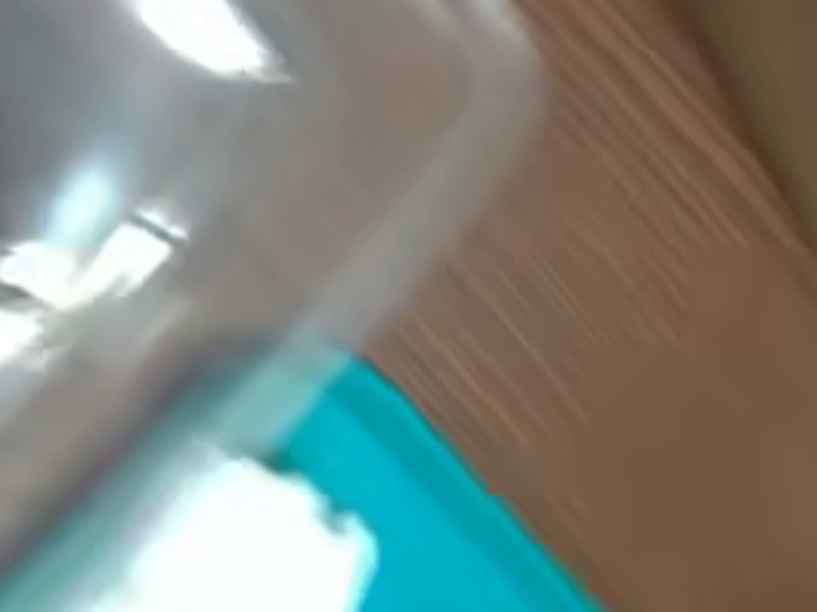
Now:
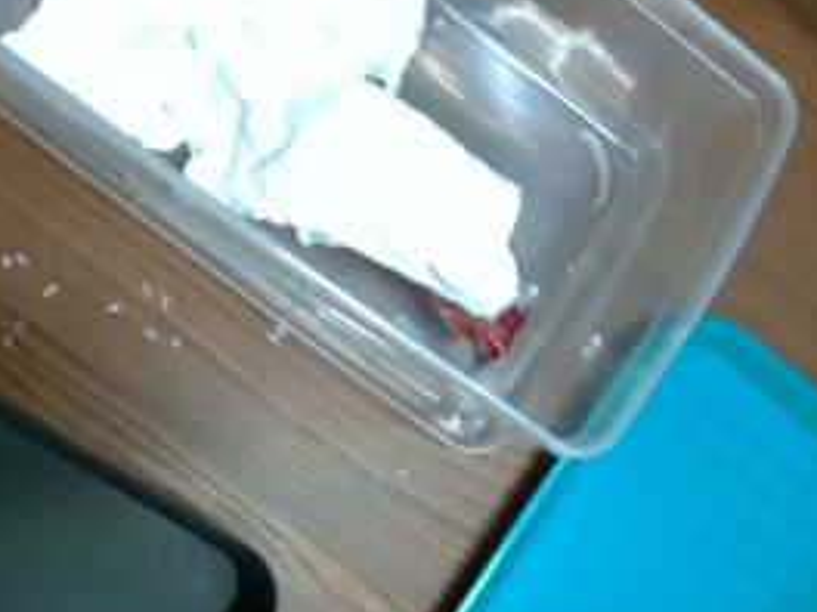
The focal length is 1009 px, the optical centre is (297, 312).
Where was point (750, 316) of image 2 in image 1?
[415, 348]
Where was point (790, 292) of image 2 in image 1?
[484, 316]
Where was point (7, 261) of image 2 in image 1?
out of view
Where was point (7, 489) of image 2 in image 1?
out of view
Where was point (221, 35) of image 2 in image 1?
out of view
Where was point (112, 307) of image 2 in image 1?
out of view
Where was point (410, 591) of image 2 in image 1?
out of view
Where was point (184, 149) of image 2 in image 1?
out of view
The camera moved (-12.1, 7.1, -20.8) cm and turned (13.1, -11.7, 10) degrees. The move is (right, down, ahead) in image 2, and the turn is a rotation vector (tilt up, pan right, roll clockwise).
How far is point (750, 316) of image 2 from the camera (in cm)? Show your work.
In image 1: (415, 348)
Lens distortion: small
With the camera's turn undone = (415, 348) rotated by (-13.1, 11.7, -10) degrees = (666, 550)
Disparity in y = 550 - 316 = 234 px
Pixels from centre = 550 - 312 = 238 px
Depth = (focal length * move down - pixels from centre * move ahead) / disparity = (1009 * 7.1 - 238 * (-20.8)) / 234 = (7163.9 - (-4950.4)) / 234 = 12114.3 / 234 = 51.8 cm
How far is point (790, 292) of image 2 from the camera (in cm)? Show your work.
In image 1: (484, 316)
Lens distortion: small
With the camera's turn undone = (484, 316) rotated by (-13.1, 11.7, -10) degrees = (735, 503)
Disparity in y = 503 - 292 = 211 px
Pixels from centre = 503 - 312 = 191 px
Depth = (focal length * move down - pixels from centre * move ahead) / disparity = (1009 * 7.1 - 191 * (-20.8)) / 211 = (7163.9 - (-3972.8)) / 211 = 11136.7 / 211 = 52.8 cm
